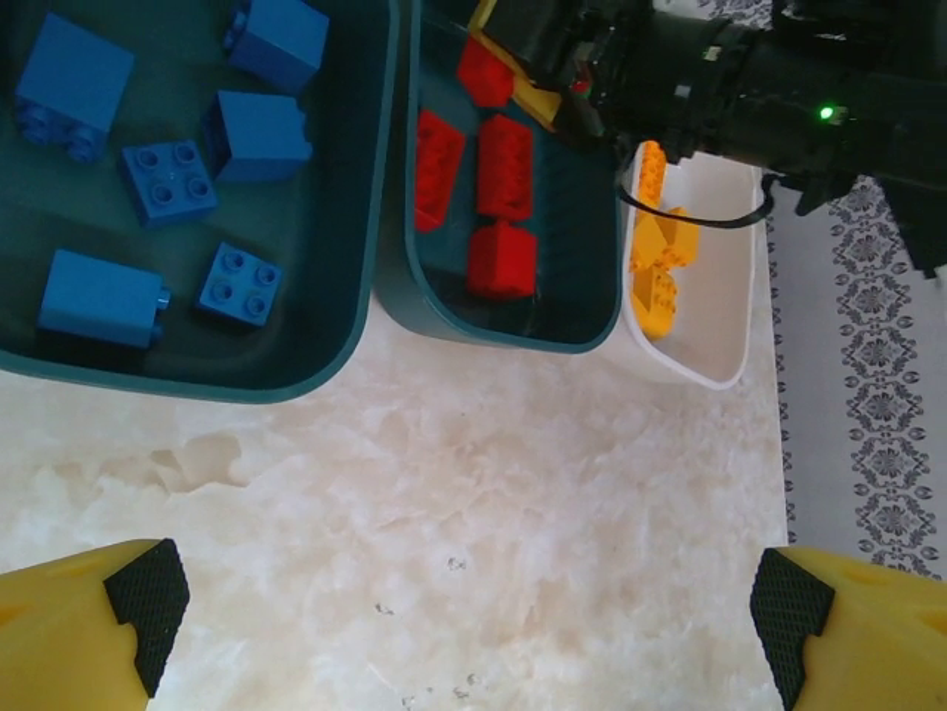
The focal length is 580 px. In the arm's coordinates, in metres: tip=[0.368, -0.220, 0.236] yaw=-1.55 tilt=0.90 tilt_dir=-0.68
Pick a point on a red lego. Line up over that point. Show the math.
Red lego: at (441, 141)
Where the gripper would land: (158, 503)
Gap right in the picture ≈ 0.128 m
Gap up in the picture ≈ 0.212 m
Picture right, in the arm's axes = (cos(yaw), sin(yaw)) = (cos(-1.55), sin(-1.55)) = (0.021, -1.000)
Picture up, in the arm's axes = (-sin(yaw), cos(yaw)) = (1.000, 0.021)
Move = gap right × picture right + gap up × picture up = 0.128 × (0.021, -1.000) + 0.212 × (1.000, 0.021) = (0.215, -0.124) m
Goal = tip + move = (0.368, -0.220) + (0.215, -0.124) = (0.583, -0.344) m
Distance to move = √(0.215² + (-0.124)²) = 0.248 m
Lined up already (within 0.02 m)? 0.248 ≥ 0.02, so no
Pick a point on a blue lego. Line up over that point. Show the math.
Blue lego: at (74, 80)
Where the gripper would land: (158, 503)
Gap right in the picture ≈ -0.055 m
Gap up in the picture ≈ 0.167 m
Picture right, in the arm's axes = (cos(yaw), sin(yaw)) = (cos(-1.55), sin(-1.55)) = (0.021, -1.000)
Picture up, in the arm's axes = (-sin(yaw), cos(yaw)) = (1.000, 0.021)
Move = gap right × picture right + gap up × picture up = -0.055 × (0.021, -1.000) + 0.167 × (1.000, 0.021) = (0.166, 0.059) m
Goal = tip + move = (0.368, -0.220) + (0.166, 0.059) = (0.534, -0.161) m
Distance to move = √(0.166² + 0.059²) = 0.176 m
Lined up already (within 0.02 m)? 0.176 ≥ 0.02, so no
